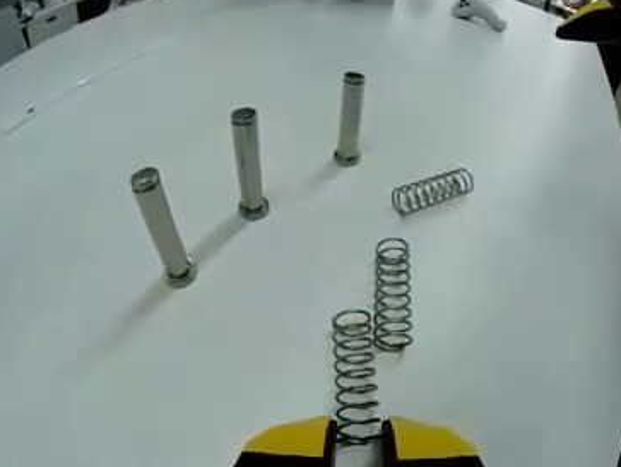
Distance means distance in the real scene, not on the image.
How far are pixel <546, 378> and pixel <587, 12> from each other? Reply in plain English.
=> About 8.7 inches apart.
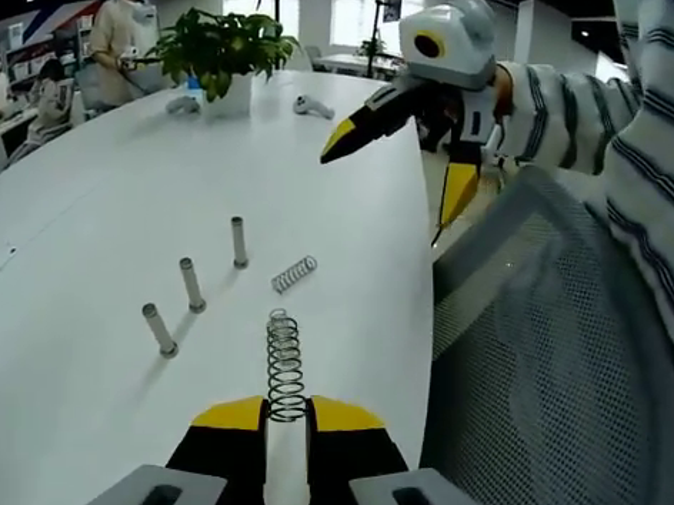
How far are pixel <423, 294> and pixel <249, 67> from each other? Reply in plain English.
=> About 28.2 inches apart.
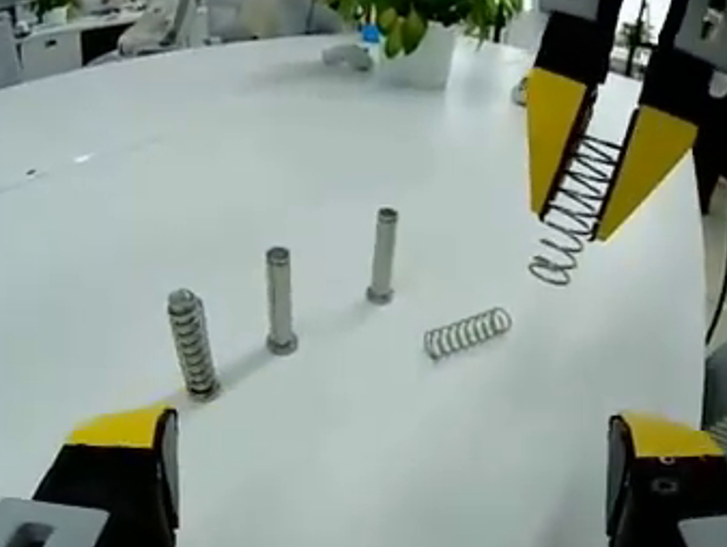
How far are pixel <379, 507> and pixel <702, 298> from each other? Reply in plain English.
=> About 11.7 inches apart.
